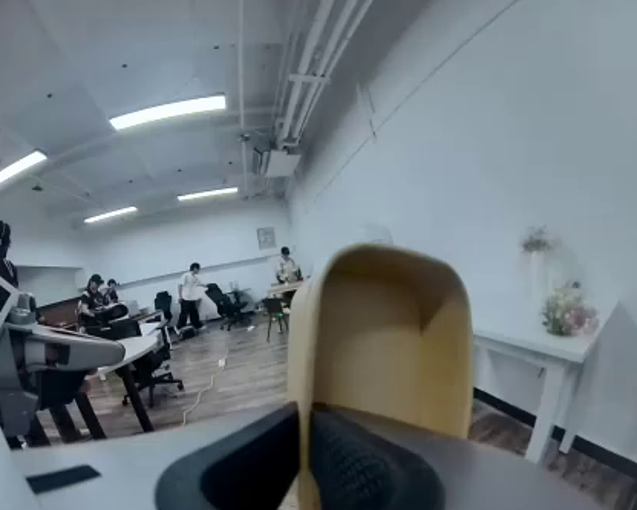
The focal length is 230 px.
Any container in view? Yep.
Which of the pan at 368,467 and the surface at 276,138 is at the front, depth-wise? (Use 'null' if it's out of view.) null
